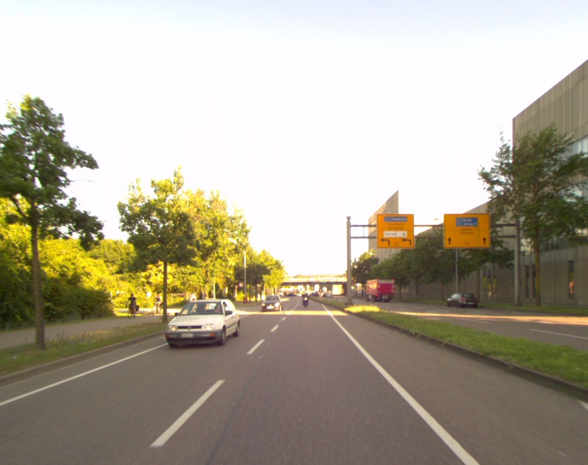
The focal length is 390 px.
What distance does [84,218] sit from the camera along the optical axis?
1248 centimetres

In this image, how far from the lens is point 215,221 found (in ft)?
92.0

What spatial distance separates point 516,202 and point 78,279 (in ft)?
117

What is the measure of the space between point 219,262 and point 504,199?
80.6ft

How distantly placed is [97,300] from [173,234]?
470 inches

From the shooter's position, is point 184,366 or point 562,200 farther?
point 562,200

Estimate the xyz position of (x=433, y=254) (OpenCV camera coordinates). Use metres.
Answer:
(17.91, 3.05, 49.33)

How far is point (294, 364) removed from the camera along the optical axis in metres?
8.46

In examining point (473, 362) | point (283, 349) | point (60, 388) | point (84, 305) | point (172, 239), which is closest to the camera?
point (60, 388)

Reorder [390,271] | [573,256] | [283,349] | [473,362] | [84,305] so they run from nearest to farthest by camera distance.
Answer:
[473,362]
[283,349]
[84,305]
[573,256]
[390,271]

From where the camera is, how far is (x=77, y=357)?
31.4ft

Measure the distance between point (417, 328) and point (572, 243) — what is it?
79.5ft

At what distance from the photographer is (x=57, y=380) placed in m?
7.69

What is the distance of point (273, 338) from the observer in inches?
536

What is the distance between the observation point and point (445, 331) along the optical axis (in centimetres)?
1218

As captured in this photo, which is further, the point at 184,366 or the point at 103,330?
the point at 103,330

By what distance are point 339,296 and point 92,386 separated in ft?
138

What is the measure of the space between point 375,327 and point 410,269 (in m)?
45.0

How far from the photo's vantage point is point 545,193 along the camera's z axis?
32681 millimetres

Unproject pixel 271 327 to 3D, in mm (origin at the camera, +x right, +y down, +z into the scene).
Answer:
(-1030, 4495, 17638)

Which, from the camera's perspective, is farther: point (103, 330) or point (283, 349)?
point (103, 330)

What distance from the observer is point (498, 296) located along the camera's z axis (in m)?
48.4

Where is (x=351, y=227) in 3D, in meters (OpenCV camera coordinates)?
(5.02, -0.26, 33.52)
